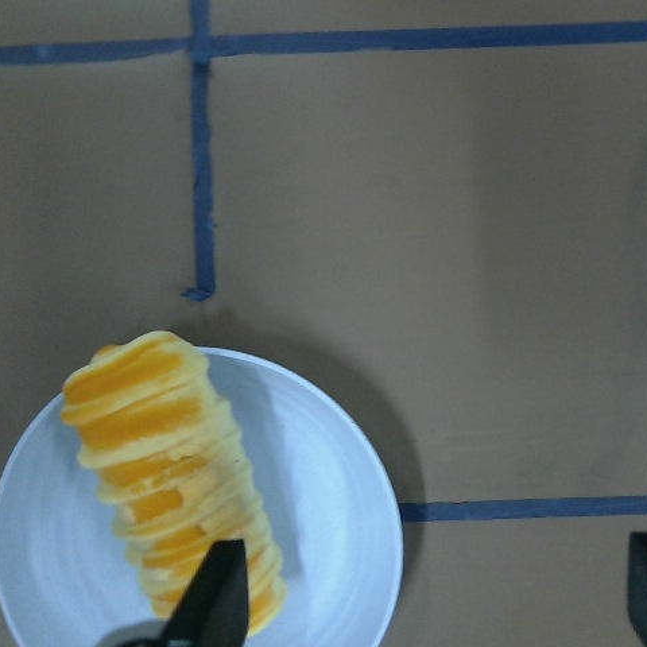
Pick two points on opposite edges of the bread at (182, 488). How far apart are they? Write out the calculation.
Actual size ≈ 6.3 cm
Endpoints: (114, 522), (245, 458)
Apparent size = √((245 − 114)² + (522 − 458)²) = 146 px
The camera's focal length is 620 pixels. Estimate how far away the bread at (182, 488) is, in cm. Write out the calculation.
Distance from the camera = focal length × actual size ÷ apparent size = 620 × 6.3 ÷ 146 = 26.8 cm
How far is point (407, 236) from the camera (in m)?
0.313
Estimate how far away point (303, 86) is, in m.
0.308
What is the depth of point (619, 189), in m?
0.310
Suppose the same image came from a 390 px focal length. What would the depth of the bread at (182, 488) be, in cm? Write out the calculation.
Distance from the camera = focal length × actual size ÷ apparent size = 390 × 6.3 ÷ 146 = 16.8 cm
